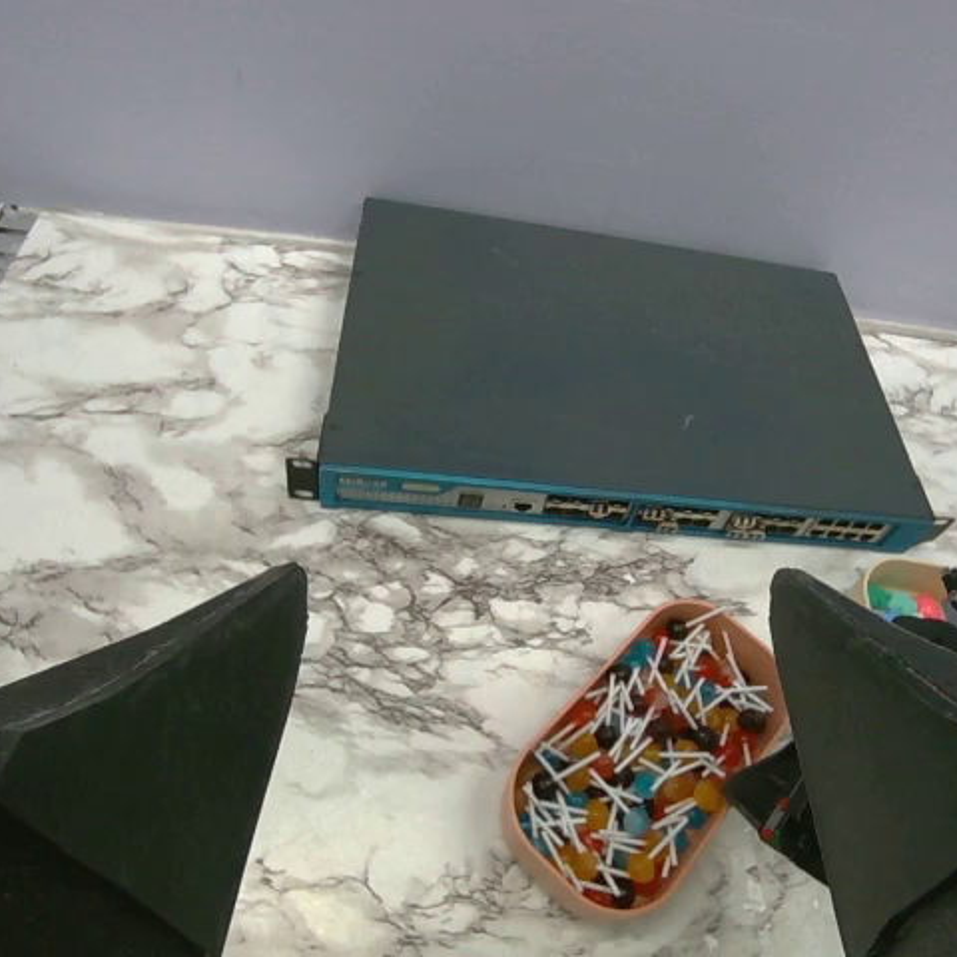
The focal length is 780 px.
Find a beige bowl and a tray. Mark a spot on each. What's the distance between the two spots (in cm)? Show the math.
Beige bowl: pixel (904, 581), depth: about 56.5 cm
Tray: pixel (519, 788), depth: about 42.2 cm
Difference across the image: about 28.6 cm
Depth difference = 56.5 - 42.2 = 14.3 cm
Total distance = sqrt(difference across the image^2 + depth difference^2) = sqrt(28.6^2 + 14.3^2) = 32.0 cm
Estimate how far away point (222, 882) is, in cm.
11.3
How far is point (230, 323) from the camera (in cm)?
59.4
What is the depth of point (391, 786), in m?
0.424
